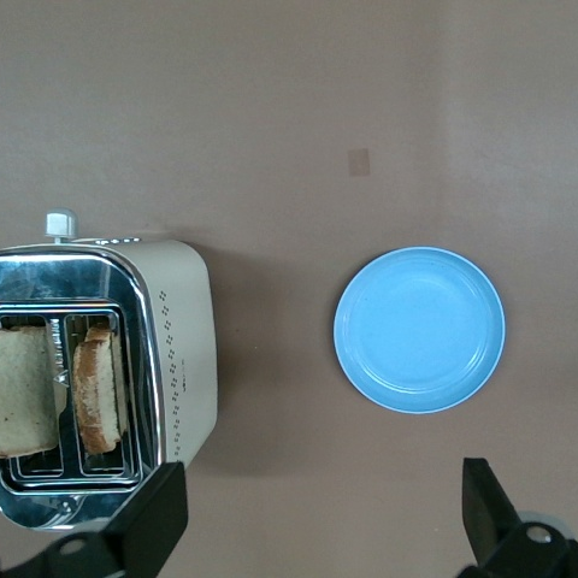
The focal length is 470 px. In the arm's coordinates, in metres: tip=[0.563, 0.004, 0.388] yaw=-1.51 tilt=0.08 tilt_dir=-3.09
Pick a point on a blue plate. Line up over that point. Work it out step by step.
Blue plate: pixel (418, 322)
Spot straight below the gripper: (347, 294)
Error right in the picture: about 0.083 m
Error up in the picture: about -0.037 m
Picture right, in the arm's axes = (cos(yaw), sin(yaw)) = (cos(-1.51), sin(-1.51)) = (0.061, -0.998)
Picture up, in the arm's axes = (-sin(yaw), cos(yaw)) = (0.998, 0.061)
Move = error right * picture right + error up * picture up = 0.083 * (0.061, -0.998) + (-0.037) * (0.998, 0.061) = (-0.032, -0.085) m
Goal = tip + move = (0.563, 0.004) + (-0.032, -0.085) = (0.531, -0.081) m
Length of the move = sqrt((-0.032)^2 + (-0.085)^2) = 0.091 m
Already lined up (within 0.02 m)? 0.091 >= 0.02, so no
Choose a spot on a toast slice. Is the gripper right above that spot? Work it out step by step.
Toast slice: pixel (11, 388)
Spot straight below the gripper: (347, 294)
Error right in the picture: about -0.260 m
Error up in the picture: about -0.038 m
Picture right, in the arm's axes = (cos(yaw), sin(yaw)) = (cos(-1.51), sin(-1.51)) = (0.061, -0.998)
Picture up, in the arm's axes = (-sin(yaw), cos(yaw)) = (0.998, 0.061)
Move = error right * picture right + error up * picture up = -0.260 * (0.061, -0.998) + (-0.038) * (0.998, 0.061) = (-0.054, 0.257) m
Goal = tip + move = (0.563, 0.004) + (-0.054, 0.257) = (0.509, 0.261) m
Length of the move = sqrt((-0.054)^2 + 0.257^2) = 0.263 m
Lined up (within 0.02 m)? 0.263 >= 0.02, so no
